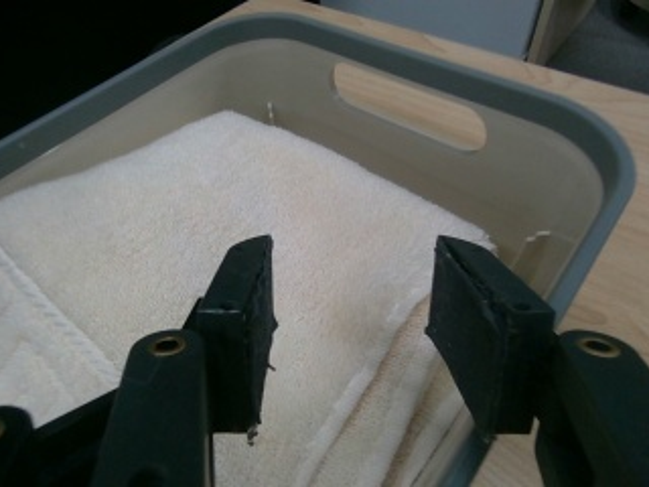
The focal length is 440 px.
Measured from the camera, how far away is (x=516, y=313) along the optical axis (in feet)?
0.23

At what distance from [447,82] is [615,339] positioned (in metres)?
0.14

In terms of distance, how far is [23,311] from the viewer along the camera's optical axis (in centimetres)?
13.1

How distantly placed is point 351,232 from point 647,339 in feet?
0.46

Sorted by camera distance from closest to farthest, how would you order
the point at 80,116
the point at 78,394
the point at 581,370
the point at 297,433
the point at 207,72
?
the point at 581,370 < the point at 78,394 < the point at 297,433 < the point at 80,116 < the point at 207,72

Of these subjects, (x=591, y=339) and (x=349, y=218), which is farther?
(x=349, y=218)

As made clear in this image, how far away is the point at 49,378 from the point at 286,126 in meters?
0.18

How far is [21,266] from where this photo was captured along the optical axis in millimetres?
138

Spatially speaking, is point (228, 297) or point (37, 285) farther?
point (37, 285)

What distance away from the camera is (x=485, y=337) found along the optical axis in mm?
77

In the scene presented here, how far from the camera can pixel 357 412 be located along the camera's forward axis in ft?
0.41

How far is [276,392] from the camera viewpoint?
0.13 m

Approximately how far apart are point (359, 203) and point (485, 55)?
0.24 m

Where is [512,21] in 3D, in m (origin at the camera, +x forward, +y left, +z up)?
(1.186, -0.504, 0.597)

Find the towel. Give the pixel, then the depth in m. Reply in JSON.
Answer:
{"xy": [140, 234], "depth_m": 0.154}

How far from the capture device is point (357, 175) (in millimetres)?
182

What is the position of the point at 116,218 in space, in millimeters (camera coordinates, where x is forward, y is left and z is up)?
(157, 75, 9)

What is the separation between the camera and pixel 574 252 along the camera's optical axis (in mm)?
122
